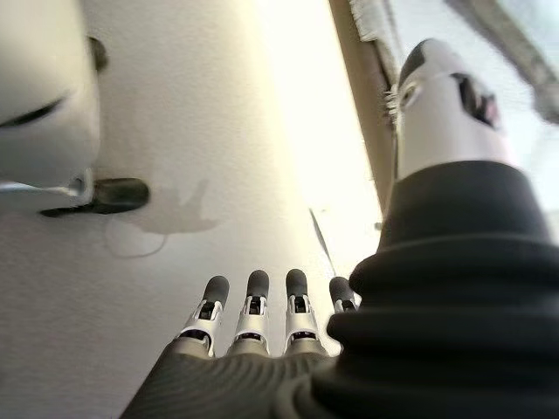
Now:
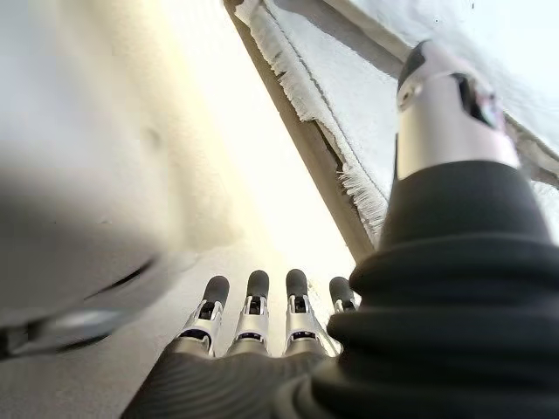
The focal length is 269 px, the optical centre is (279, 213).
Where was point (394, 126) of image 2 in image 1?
hidden
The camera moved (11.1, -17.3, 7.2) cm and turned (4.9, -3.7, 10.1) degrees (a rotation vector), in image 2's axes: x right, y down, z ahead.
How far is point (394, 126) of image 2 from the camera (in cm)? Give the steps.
Same point in image 1: hidden, so can't triangulate
Depth by eye ~ 44.4 cm
